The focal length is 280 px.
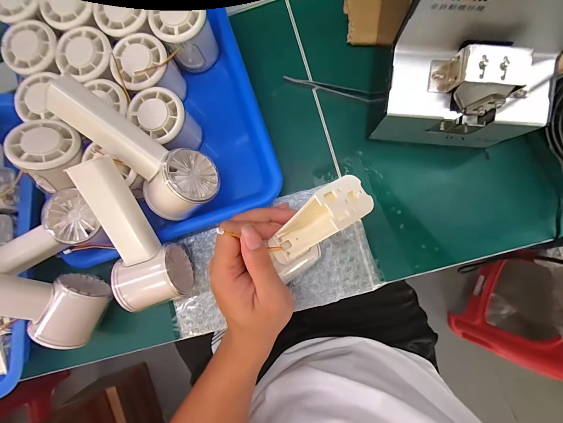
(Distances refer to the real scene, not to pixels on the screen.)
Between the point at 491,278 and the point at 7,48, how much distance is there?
1114mm

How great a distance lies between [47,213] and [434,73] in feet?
1.18

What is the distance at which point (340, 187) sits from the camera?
0.16 m

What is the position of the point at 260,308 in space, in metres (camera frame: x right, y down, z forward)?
(-0.017, 0.078, 0.222)

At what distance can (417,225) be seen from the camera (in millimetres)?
296

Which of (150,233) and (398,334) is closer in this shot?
(150,233)

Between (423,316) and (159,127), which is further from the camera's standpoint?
(423,316)

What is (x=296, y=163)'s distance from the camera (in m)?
0.31

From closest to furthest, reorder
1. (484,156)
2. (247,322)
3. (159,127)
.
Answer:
(247,322) → (159,127) → (484,156)

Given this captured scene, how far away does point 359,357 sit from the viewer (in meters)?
0.36

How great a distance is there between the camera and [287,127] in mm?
317

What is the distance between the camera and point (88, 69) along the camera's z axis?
0.28 m

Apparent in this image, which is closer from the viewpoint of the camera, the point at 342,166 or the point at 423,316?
the point at 342,166

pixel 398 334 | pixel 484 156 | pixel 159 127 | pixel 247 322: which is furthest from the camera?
pixel 398 334

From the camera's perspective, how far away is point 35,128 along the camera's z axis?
260 millimetres

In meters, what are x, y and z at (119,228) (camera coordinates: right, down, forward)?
(-0.150, 0.015, 0.255)

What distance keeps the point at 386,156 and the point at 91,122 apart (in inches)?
11.17

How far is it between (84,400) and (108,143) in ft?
2.94

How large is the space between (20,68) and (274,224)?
30.2 cm

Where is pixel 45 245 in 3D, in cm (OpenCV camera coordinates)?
(-21.7, 3.1, 25.3)

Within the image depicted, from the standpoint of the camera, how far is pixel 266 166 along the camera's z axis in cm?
29.5

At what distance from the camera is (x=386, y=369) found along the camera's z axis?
35.1cm

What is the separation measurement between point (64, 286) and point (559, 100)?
500 mm
